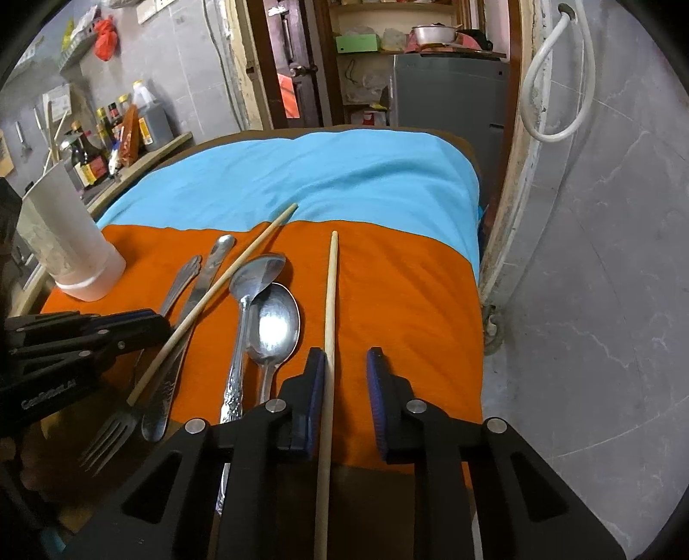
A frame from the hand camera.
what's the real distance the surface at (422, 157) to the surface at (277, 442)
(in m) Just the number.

0.242

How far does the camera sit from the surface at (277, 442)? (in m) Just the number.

0.064

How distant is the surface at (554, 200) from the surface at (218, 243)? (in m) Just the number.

0.783

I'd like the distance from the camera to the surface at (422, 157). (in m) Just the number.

0.215

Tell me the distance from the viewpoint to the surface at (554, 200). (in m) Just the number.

0.519

